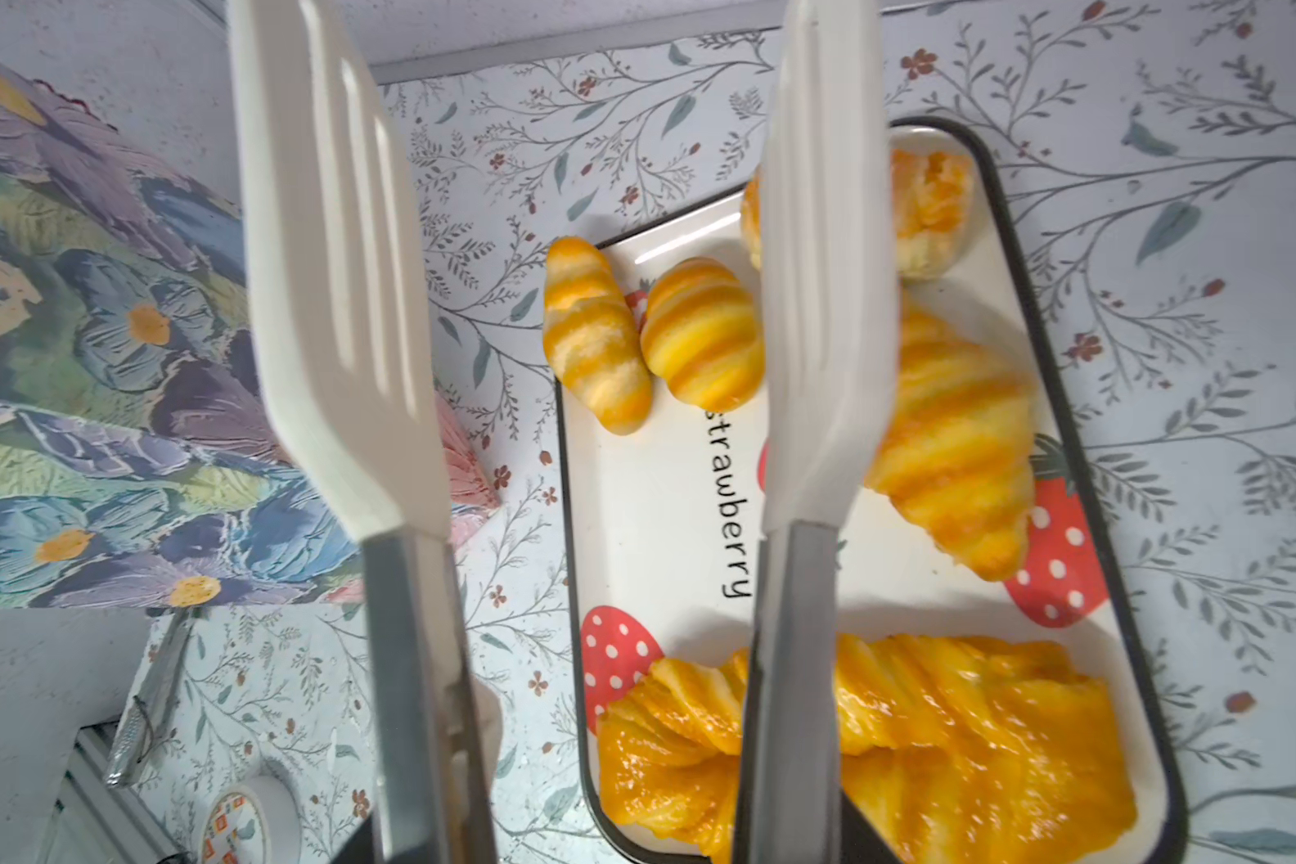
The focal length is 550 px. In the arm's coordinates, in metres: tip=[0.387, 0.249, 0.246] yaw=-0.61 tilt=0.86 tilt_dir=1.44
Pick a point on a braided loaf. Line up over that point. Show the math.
Braided loaf: pixel (942, 744)
Spot straight below the gripper: (814, 666)
Offset right in the picture: about 0.054 m
Offset up in the picture: about -0.026 m
Picture right, in the arm's axes = (cos(yaw), sin(yaw)) = (cos(-0.61), sin(-0.61)) = (0.820, -0.573)
Picture up, in the arm's axes = (-sin(yaw), cos(yaw)) = (0.573, 0.820)
Move = offset right * picture right + offset up * picture up = 0.054 * (0.820, -0.573) + (-0.026) * (0.573, 0.820) = (0.029, -0.052) m
Target = tip + move = (0.387, 0.249) + (0.029, -0.052) = (0.416, 0.197) m
Length of the move = sqrt(0.029^2 + (-0.052)^2) = 0.060 m
Lined up to begin with (within 0.02 m)? 0.060 >= 0.02, so no
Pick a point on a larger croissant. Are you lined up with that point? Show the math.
Larger croissant: pixel (958, 446)
Spot straight below the gripper: (814, 666)
Offset right in the picture: about 0.075 m
Offset up in the picture: about 0.089 m
Picture right, in the arm's axes = (cos(yaw), sin(yaw)) = (cos(-0.61), sin(-0.61)) = (0.820, -0.573)
Picture up, in the arm's axes = (-sin(yaw), cos(yaw)) = (0.573, 0.820)
Move = offset right * picture right + offset up * picture up = 0.075 * (0.820, -0.573) + 0.089 * (0.573, 0.820) = (0.112, 0.030) m
Target = tip + move = (0.387, 0.249) + (0.112, 0.030) = (0.499, 0.279) m
Length of the move = sqrt(0.112^2 + 0.030^2) = 0.116 m
Lined up (within 0.02 m)? 0.116 >= 0.02, so no
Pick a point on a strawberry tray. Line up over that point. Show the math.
Strawberry tray: pixel (653, 524)
Spot straight below the gripper: (814, 666)
Offset right in the picture: about -0.087 m
Offset up in the picture: about 0.076 m
Picture right, in the arm's axes = (cos(yaw), sin(yaw)) = (cos(-0.61), sin(-0.61)) = (0.820, -0.573)
Picture up, in the arm's axes = (-sin(yaw), cos(yaw)) = (0.573, 0.820)
Move = offset right * picture right + offset up * picture up = -0.087 * (0.820, -0.573) + 0.076 * (0.573, 0.820) = (-0.028, 0.112) m
Target = tip + move = (0.387, 0.249) + (-0.028, 0.112) = (0.359, 0.361) m
Length of the move = sqrt((-0.028)^2 + 0.112^2) = 0.115 m
Lined up to begin with (within 0.02 m)? 0.115 >= 0.02, so no
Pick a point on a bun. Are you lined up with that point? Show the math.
Bun: pixel (929, 213)
Spot straight below the gripper: (814, 666)
Offset right in the picture: about 0.079 m
Offset up in the picture: about 0.197 m
Picture right, in the arm's axes = (cos(yaw), sin(yaw)) = (cos(-0.61), sin(-0.61)) = (0.820, -0.573)
Picture up, in the arm's axes = (-sin(yaw), cos(yaw)) = (0.573, 0.820)
Move = offset right * picture right + offset up * picture up = 0.079 * (0.820, -0.573) + 0.197 * (0.573, 0.820) = (0.178, 0.116) m
Target = tip + move = (0.387, 0.249) + (0.178, 0.116) = (0.565, 0.365) m
Length of the move = sqrt(0.178^2 + 0.116^2) = 0.212 m
Lined up (within 0.02 m)? 0.212 >= 0.02, so no
